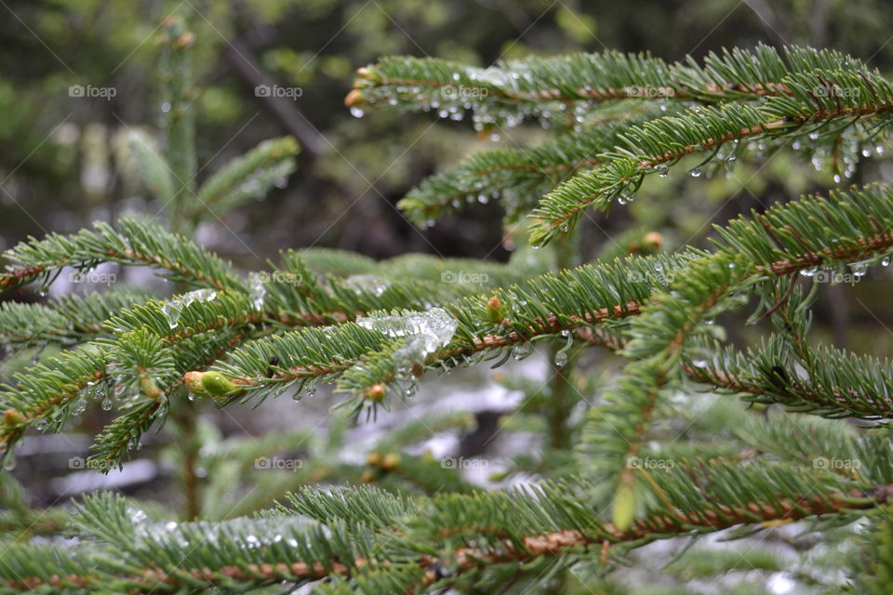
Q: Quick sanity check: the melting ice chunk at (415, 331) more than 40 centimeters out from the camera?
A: No
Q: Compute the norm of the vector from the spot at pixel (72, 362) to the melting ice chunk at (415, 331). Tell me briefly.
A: roughly 11.5 centimeters
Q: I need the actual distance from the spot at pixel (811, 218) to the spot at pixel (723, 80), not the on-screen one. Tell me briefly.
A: Just about 8.5 centimeters.
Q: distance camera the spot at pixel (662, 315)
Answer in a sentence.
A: It's roughly 21.6 centimeters from the lens.
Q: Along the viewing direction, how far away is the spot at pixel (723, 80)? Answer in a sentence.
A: The spot at pixel (723, 80) sits about 30.0 centimeters away.
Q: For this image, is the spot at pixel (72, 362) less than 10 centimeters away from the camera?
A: No
